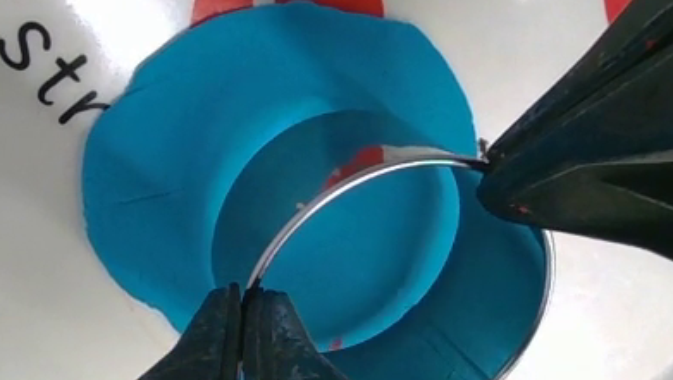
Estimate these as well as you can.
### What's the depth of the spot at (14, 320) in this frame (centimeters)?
16.8 cm

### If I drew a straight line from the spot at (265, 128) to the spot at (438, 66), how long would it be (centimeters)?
4.7 cm

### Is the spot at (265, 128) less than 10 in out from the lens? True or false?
true

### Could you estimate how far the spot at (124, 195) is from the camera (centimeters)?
16.9 cm

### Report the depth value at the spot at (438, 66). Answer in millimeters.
192 mm

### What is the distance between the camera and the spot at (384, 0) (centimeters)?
18.2 cm

